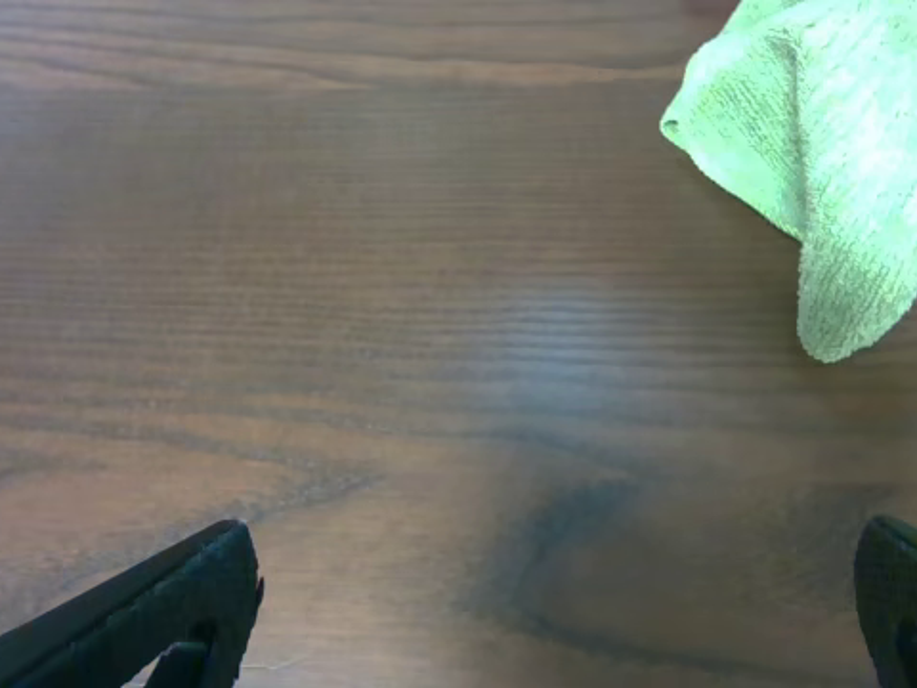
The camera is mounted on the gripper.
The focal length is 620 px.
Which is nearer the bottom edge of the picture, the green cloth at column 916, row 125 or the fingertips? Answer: the fingertips
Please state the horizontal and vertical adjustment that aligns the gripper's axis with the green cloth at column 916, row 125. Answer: 11.4 cm right, 5.3 cm up
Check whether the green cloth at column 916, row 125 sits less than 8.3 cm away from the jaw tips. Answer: no
